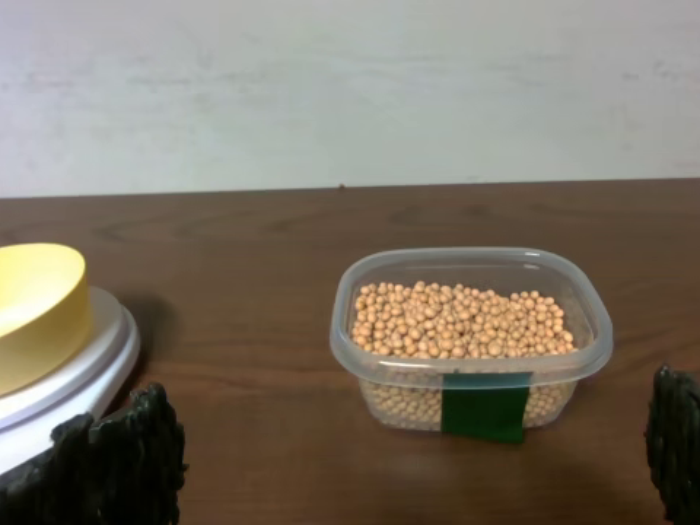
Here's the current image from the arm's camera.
Where's the pale-yellow bowl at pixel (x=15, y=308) relative to the claw, left or right?
left
